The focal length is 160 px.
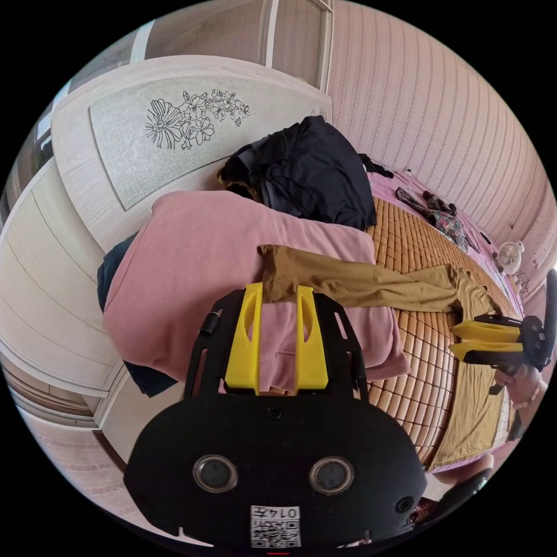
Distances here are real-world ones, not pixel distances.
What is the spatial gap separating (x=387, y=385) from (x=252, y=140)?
88.8 cm

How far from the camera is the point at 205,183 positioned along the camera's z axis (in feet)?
1.549

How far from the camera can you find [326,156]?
13.61 inches

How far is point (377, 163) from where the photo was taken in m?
1.169

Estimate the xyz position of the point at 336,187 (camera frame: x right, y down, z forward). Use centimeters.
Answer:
(15.0, -26.5, 39.0)

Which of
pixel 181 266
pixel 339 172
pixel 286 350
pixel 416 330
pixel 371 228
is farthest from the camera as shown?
pixel 371 228

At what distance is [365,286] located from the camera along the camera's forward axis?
284mm

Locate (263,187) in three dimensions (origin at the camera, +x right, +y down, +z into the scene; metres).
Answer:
(-0.043, -0.229, 0.346)

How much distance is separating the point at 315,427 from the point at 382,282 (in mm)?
323

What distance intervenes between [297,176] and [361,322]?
1.139 feet

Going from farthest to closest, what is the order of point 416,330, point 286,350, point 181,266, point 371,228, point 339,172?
1. point 371,228
2. point 339,172
3. point 416,330
4. point 286,350
5. point 181,266

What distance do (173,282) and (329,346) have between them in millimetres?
160

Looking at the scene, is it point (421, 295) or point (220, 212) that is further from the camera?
point (421, 295)

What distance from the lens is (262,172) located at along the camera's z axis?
334 mm

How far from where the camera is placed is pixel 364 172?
1.487ft

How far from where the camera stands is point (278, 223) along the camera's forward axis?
0.299 metres

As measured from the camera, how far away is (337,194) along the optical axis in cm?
39.8

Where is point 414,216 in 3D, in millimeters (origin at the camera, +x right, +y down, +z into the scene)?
(676, -344, 624)

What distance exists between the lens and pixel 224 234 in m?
0.213

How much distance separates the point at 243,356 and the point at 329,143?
0.519m

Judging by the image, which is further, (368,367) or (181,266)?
(368,367)

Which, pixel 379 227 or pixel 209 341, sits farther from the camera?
pixel 379 227

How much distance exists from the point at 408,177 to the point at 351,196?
4.560 feet
